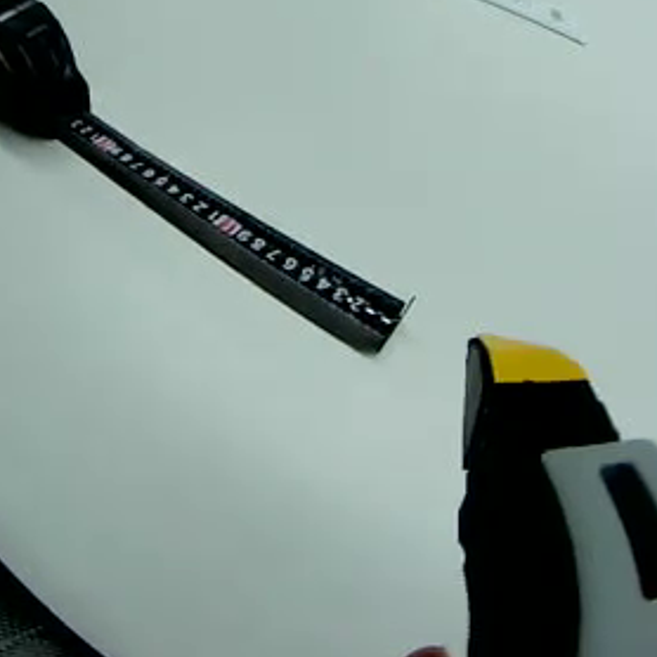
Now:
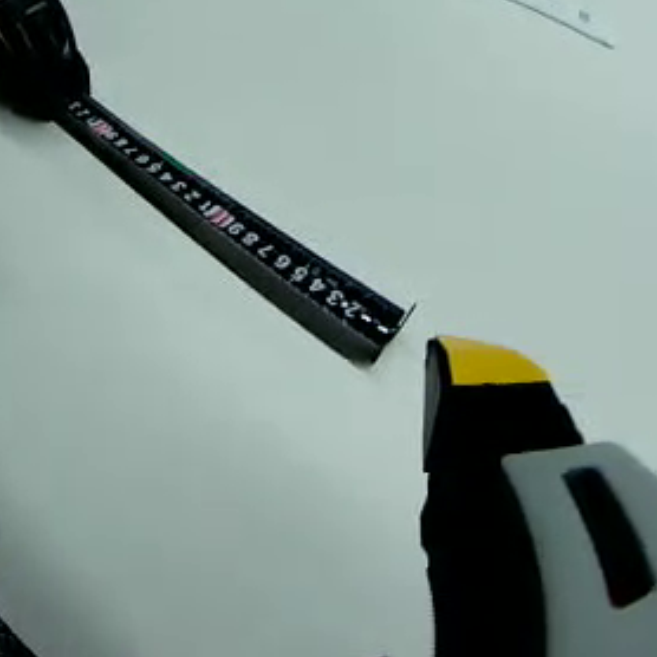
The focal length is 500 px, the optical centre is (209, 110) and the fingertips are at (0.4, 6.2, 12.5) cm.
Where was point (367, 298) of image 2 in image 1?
[370, 293]
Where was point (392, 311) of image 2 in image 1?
[394, 304]
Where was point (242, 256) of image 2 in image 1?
[251, 260]
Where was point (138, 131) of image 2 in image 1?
[141, 146]
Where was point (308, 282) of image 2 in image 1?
[315, 281]
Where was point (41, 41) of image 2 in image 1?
[42, 62]
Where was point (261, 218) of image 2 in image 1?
[267, 225]
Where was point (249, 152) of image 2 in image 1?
[244, 158]
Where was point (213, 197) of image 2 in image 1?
[221, 207]
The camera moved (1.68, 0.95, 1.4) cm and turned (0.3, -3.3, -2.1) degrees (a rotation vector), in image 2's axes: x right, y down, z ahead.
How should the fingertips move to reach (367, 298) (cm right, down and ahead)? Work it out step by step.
In image 1: (370, 293)
Lens distortion: significant, but it mostly cancels in the depth
With the camera's turn undone = (370, 293) rotated by (-0.3, 3.3, 2.1) degrees = (396, 306)
Shift in x = 396 - 367 = 29 px
Pixels from centre = 396 - 209 = 187 px
Depth = (focal length × move right - pixels from centre × move ahead) / shift = (500 × 1.68 - 187 × 1.4) / 29 = (840 - 261.8) / 29 = 578.2 / 29 = 19.9 cm
Right of the camera ≈ 6.9 cm
Down from the camera ≈ 8.2 cm
From the fingertips = (right, down, depth) - fingertips = (6.9, 8.2, 19.9) - (0.4, 6.2, 12.5) = (6.5, 2.0, 7.4) cm
Between the fingers? no
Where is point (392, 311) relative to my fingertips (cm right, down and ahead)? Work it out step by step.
In image 1: (394, 304)
Lens distortion: significant, but it mostly cancels in the depth
With the camera's turn undone = (394, 304) rotated by (-0.3, 3.3, 2.1) degrees = (420, 319)
Shift in x = 420 - 392 = 28 px
Pixels from centre = 420 - 209 = 211 px
Depth = (focal length × move right - pixels from centre × move ahead) / shift = (500 × 1.68 - 211 × 1.4) / 28 = (840 - 295.4) / 28 = 544.6 / 28 = 19.4 cm
Right of the camera ≈ 8.0 cm
Down from the camera ≈ 8.7 cm
From the fingertips = (right, down, depth) - fingertips = (8.0, 8.7, 19.4) - (0.4, 6.2, 12.5) = (7.6, 2.5, 6.9) cm
Between the fingers? no
